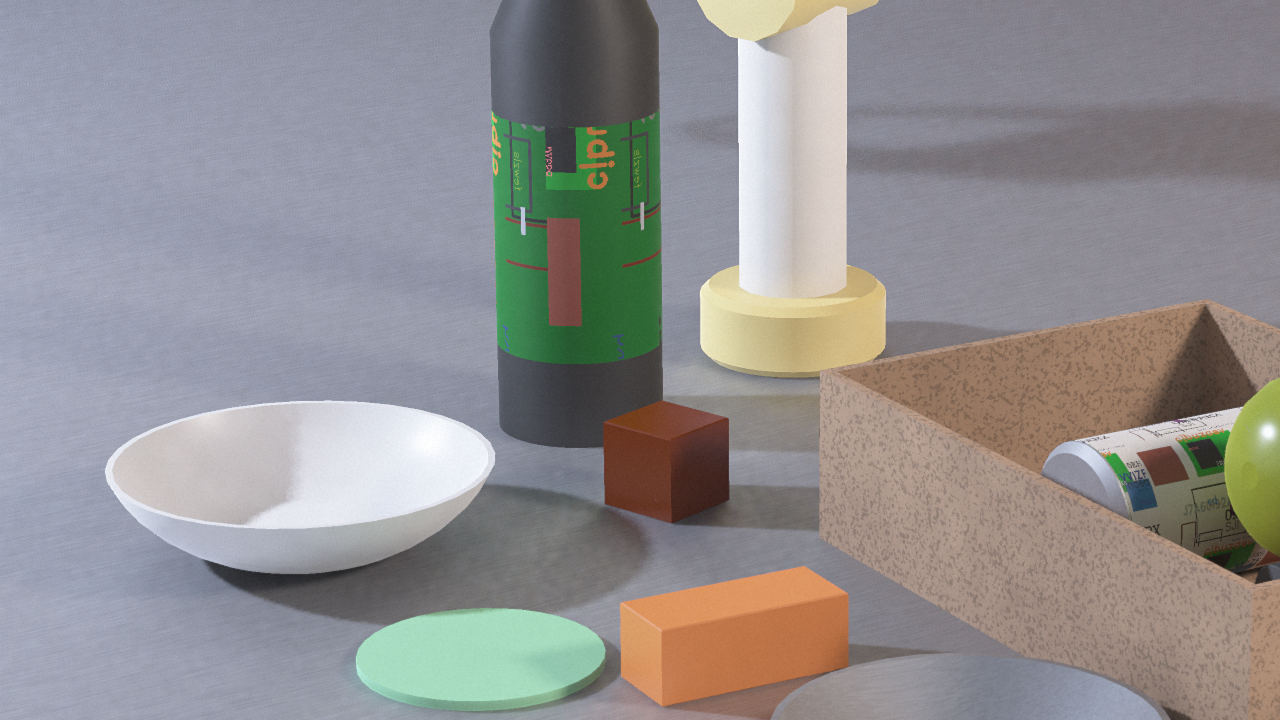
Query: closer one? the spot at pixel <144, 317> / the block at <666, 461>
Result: The block at <666, 461>.
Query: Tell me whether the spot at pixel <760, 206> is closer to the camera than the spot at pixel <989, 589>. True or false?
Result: False.
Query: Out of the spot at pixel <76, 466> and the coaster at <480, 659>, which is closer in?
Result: The coaster at <480, 659>.
